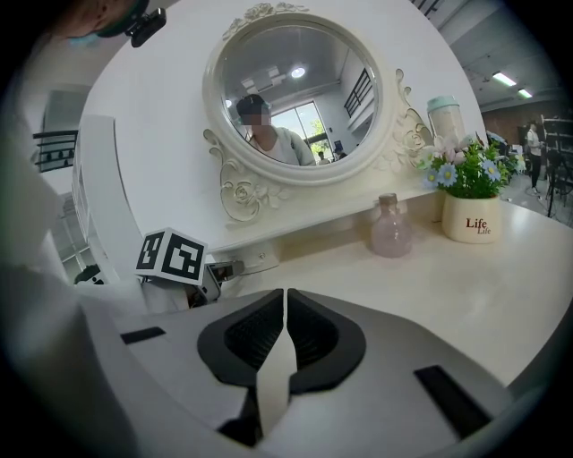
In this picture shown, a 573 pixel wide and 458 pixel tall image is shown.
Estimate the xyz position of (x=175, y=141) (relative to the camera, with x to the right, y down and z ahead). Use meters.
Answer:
(-0.414, -0.312, 0.366)

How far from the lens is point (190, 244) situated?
0.522 feet

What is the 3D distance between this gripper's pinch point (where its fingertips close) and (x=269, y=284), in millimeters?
170

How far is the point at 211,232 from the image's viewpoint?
47.0cm

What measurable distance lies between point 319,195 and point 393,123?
0.28 m

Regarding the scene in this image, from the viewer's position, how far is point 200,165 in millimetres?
389

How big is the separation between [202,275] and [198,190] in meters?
0.38

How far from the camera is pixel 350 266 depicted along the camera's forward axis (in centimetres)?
22.7

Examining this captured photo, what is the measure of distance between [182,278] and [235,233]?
25.4 cm

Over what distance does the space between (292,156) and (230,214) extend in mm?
243

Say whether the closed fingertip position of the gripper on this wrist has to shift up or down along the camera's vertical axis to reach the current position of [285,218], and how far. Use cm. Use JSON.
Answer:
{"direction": "up", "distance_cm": 7.3}

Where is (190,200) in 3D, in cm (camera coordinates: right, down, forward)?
(-36.8, -9.5, 44.1)

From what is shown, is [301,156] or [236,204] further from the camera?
[236,204]

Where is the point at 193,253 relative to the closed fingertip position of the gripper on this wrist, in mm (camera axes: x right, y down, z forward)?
(-120, -16, 53)

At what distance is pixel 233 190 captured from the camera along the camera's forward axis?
0.37m

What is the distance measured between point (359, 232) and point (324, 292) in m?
0.20

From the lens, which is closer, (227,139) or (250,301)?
(250,301)

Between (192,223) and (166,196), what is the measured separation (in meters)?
0.18

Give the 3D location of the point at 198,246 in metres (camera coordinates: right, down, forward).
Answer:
(-0.126, 0.029, 0.169)

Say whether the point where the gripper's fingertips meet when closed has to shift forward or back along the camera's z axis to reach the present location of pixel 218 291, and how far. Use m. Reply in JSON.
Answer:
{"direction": "forward", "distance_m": 0.079}

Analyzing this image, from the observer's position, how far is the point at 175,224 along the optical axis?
1.622 ft

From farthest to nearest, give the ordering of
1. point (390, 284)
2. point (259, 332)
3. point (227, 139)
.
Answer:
1. point (227, 139)
2. point (390, 284)
3. point (259, 332)

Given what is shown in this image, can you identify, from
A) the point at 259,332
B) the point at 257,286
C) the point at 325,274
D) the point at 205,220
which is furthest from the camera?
the point at 205,220

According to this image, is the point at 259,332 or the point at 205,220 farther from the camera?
the point at 205,220

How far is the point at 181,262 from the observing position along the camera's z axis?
0.461ft

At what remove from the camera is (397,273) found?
16.7 centimetres

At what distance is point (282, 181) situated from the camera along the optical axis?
332mm
